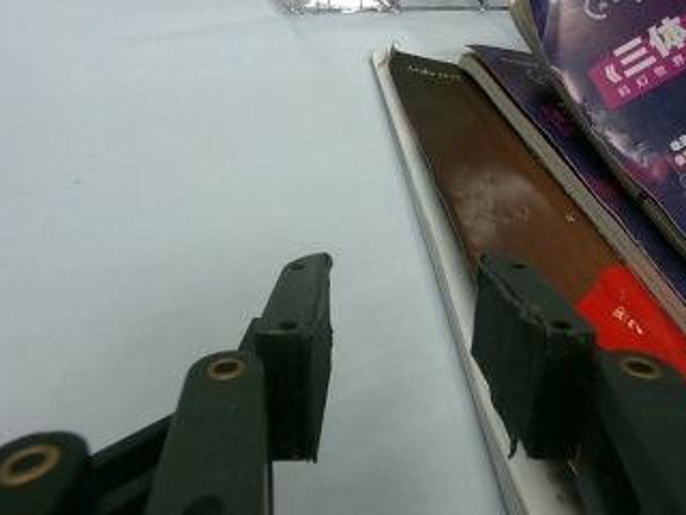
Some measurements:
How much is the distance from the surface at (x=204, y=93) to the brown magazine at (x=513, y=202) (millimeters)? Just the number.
153
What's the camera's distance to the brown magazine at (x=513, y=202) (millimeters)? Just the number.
202
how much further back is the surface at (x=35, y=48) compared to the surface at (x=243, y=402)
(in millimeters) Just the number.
163
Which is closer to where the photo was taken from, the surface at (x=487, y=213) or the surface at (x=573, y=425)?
surface at (x=573, y=425)
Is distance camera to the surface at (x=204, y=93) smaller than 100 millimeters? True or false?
false
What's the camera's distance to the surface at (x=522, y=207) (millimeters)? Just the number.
201
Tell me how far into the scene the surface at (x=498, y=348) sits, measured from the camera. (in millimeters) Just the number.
84
